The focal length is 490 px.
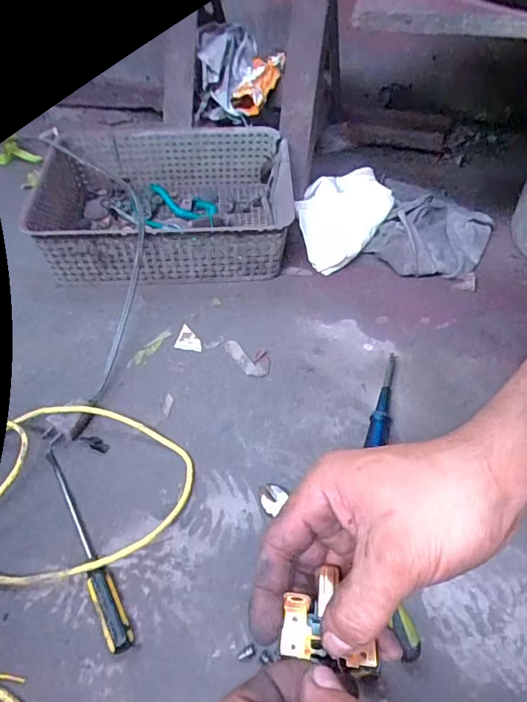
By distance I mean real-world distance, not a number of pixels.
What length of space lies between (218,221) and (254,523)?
44.1 centimetres

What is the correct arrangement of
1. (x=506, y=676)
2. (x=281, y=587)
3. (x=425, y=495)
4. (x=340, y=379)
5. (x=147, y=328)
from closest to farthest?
(x=425, y=495), (x=281, y=587), (x=506, y=676), (x=340, y=379), (x=147, y=328)

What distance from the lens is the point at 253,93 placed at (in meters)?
0.72

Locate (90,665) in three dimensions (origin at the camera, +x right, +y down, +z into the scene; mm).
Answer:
(-137, 249, 386)

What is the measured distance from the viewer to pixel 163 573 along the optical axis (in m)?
0.43

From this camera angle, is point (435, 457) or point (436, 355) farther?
point (436, 355)

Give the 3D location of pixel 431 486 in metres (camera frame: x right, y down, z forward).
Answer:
(0.072, 0.058, 0.209)

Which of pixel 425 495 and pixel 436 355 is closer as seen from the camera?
pixel 425 495

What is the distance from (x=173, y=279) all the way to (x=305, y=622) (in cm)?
51.8

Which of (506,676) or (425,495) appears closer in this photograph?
(425,495)

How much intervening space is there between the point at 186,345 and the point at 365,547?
0.43 m

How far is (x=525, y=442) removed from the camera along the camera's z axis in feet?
0.69

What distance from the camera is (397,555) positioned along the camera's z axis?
19.8cm

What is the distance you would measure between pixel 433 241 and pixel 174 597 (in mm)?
572

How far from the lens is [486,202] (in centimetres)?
80.9

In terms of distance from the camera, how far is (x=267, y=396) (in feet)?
1.82

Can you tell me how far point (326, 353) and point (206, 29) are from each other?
22.28 inches

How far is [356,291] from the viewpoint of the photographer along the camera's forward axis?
0.67 metres

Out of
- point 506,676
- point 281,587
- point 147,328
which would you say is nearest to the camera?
point 281,587

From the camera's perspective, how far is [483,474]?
0.21m

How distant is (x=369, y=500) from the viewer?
0.22 metres

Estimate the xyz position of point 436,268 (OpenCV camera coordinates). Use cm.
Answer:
(24.1, -11.5, 68.3)

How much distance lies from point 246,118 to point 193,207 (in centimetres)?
16.0
